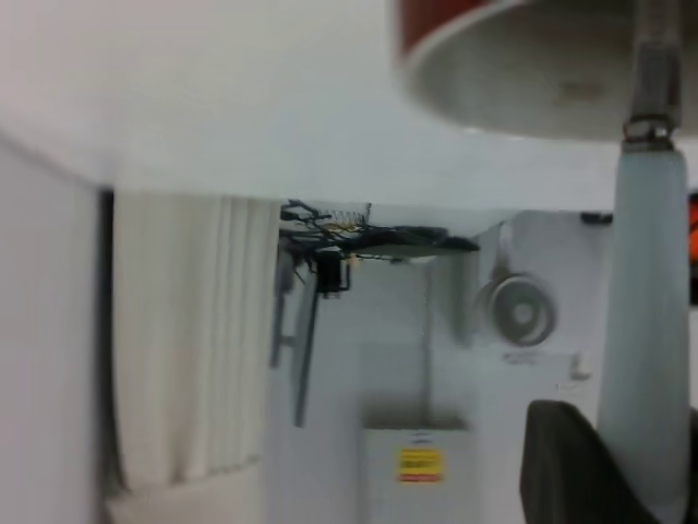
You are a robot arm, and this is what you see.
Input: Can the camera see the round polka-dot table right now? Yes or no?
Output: no
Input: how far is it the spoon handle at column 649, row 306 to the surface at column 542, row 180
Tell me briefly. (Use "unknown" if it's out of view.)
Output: Roughly 0.492 meters in a straight line.
